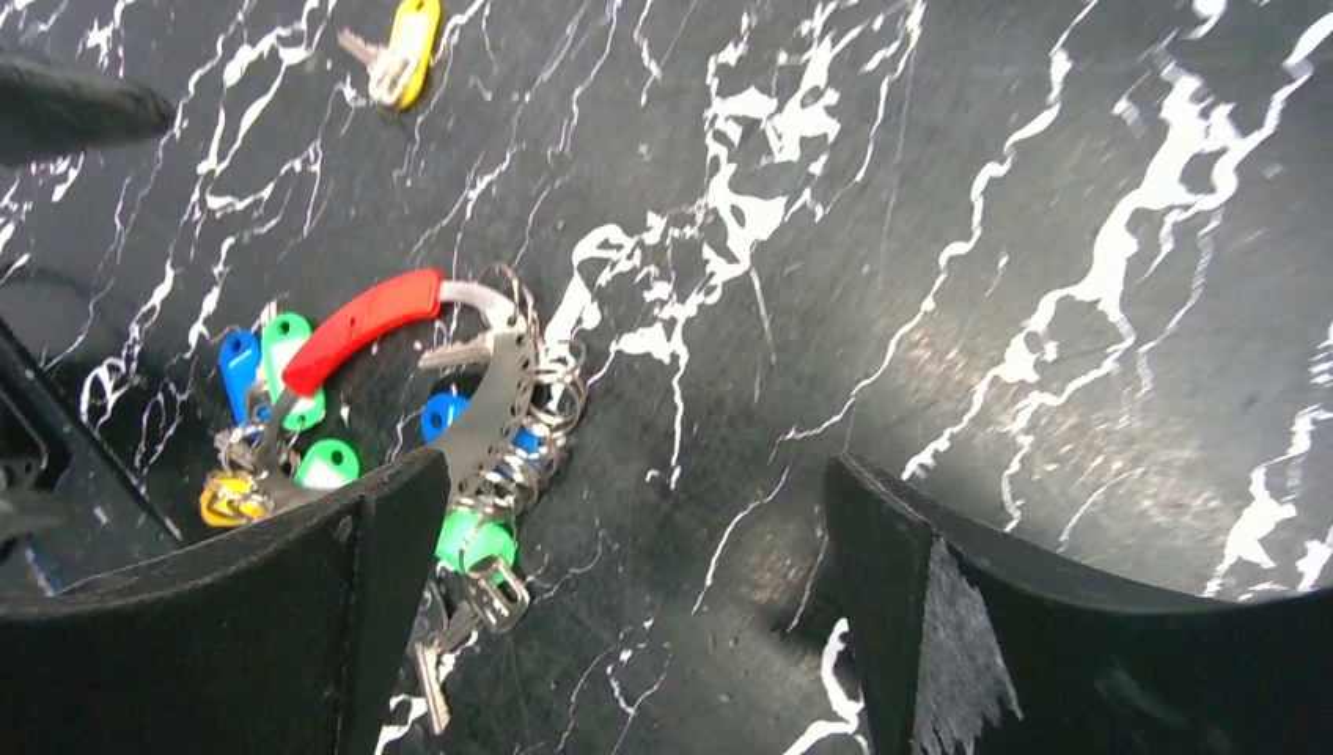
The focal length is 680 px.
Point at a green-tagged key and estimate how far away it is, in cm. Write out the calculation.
Position in the image: (330, 464)
Edges: (301, 464), (359, 464)
Span in the image = 359 - 301 = 58 px
Physical span ~ 2.3 cm
Distance = focal length * physical span / span in the image = 680 * 2.3 / 58 = 27.0 cm
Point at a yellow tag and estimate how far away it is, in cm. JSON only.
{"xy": [423, 30], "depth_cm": 26.8}
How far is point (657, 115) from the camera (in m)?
0.231
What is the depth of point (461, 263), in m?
0.255
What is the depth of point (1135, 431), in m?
0.174
